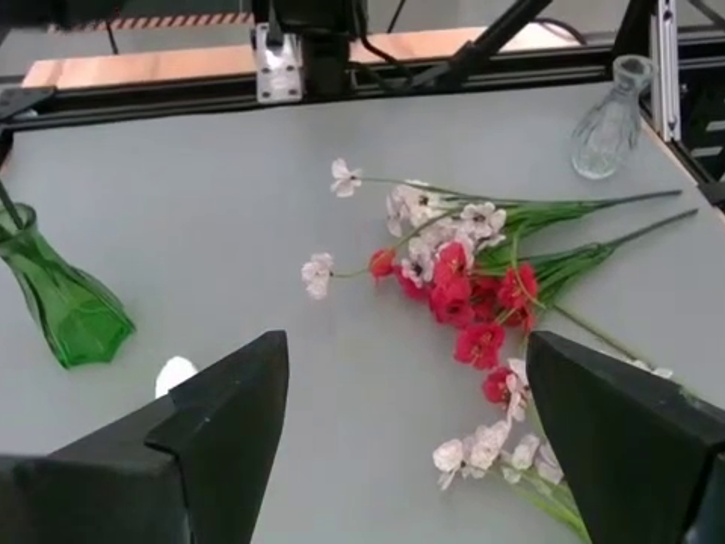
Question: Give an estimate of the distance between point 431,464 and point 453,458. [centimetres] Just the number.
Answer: 2.8

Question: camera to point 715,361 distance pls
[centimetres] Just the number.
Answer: 36.9

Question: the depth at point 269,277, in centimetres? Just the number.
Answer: 42.5

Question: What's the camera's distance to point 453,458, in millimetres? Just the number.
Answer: 302

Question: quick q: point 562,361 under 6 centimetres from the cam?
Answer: no

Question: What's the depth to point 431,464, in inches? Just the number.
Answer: 12.7

